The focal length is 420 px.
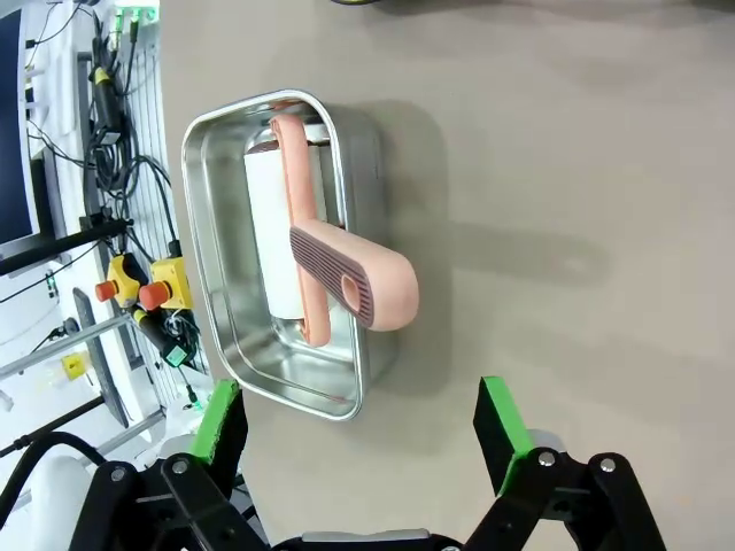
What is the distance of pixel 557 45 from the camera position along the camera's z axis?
16.0 cm

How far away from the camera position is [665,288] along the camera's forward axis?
0.543ft

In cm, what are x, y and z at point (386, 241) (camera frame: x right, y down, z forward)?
(1.1, -2.3, 24.2)

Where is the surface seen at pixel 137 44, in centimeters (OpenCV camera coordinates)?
(-38.9, -39.9, 54.6)

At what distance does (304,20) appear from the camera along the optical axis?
0.227 m

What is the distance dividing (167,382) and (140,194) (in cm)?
42.1

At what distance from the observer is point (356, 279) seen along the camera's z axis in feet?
0.414

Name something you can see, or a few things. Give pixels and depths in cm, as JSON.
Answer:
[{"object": "pan", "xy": [206, 240], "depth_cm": 26.4}]

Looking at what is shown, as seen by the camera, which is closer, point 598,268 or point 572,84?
point 572,84

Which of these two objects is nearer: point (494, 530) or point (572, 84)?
point (494, 530)

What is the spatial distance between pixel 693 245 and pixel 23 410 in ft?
5.261

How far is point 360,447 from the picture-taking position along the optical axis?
0.319m

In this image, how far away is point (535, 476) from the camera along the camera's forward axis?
86 mm

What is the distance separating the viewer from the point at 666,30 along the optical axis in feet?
0.417

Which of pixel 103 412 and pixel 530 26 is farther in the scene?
pixel 103 412

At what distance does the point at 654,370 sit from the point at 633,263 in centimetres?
5.9

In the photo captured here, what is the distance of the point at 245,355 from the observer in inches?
11.48

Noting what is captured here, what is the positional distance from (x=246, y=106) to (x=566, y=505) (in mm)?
219
